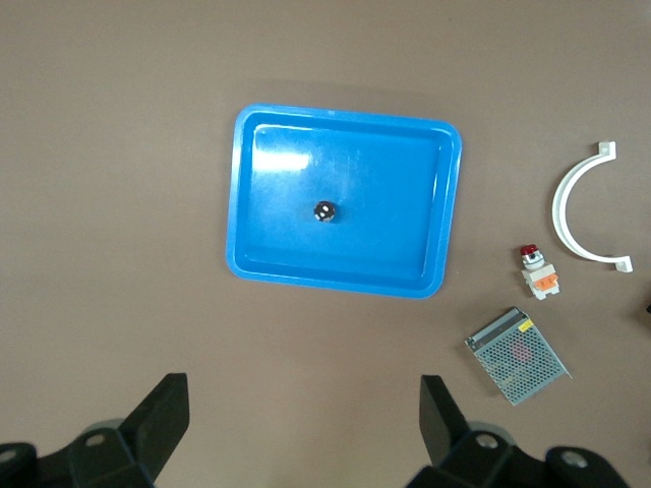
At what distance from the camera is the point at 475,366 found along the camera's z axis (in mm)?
641

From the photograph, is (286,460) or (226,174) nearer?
(226,174)

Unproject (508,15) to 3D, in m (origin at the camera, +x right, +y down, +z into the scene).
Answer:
(0.259, -0.337, 0.565)

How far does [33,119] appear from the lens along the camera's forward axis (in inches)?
24.14

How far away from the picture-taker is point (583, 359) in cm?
63.2

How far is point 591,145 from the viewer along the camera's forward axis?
0.585 meters

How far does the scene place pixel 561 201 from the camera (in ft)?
1.907

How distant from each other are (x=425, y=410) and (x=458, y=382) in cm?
55.9

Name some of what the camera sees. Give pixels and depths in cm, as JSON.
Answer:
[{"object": "blue tray", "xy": [341, 284], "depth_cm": 60.4}]

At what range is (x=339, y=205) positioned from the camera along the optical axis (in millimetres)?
612

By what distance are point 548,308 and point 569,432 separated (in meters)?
0.219

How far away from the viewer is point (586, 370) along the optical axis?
2.082 ft

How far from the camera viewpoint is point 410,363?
644mm

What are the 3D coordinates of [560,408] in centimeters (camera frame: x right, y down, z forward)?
(38.3, 26.4, 64.5)

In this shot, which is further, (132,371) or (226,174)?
(132,371)

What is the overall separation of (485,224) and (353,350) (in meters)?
0.290

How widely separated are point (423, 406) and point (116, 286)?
632 mm

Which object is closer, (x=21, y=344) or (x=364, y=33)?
(x=364, y=33)
